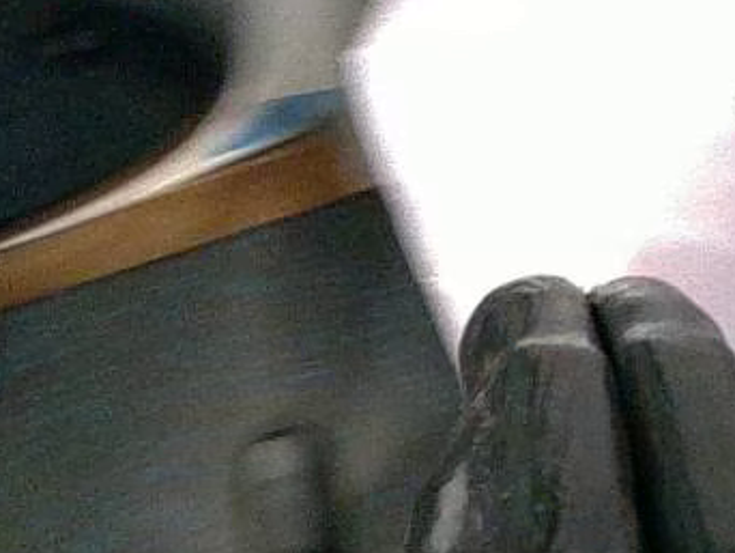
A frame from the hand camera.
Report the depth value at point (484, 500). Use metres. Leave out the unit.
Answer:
0.060
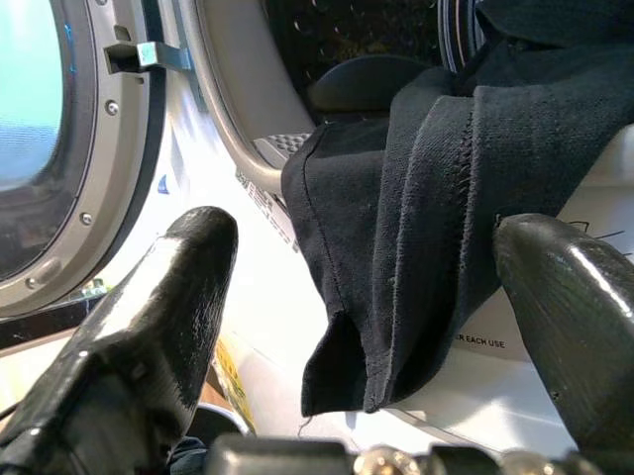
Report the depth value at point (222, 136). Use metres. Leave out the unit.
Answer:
0.253
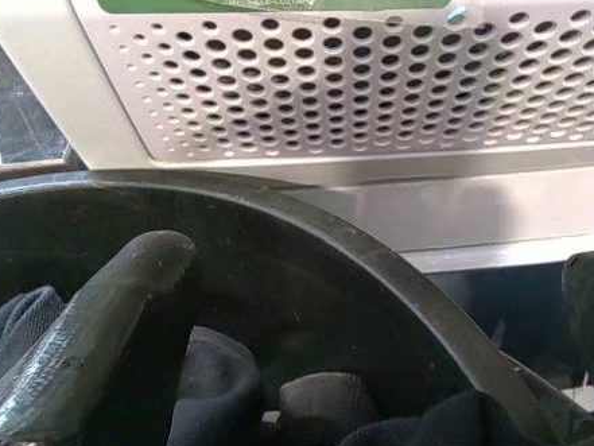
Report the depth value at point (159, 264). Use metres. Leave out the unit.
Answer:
0.084
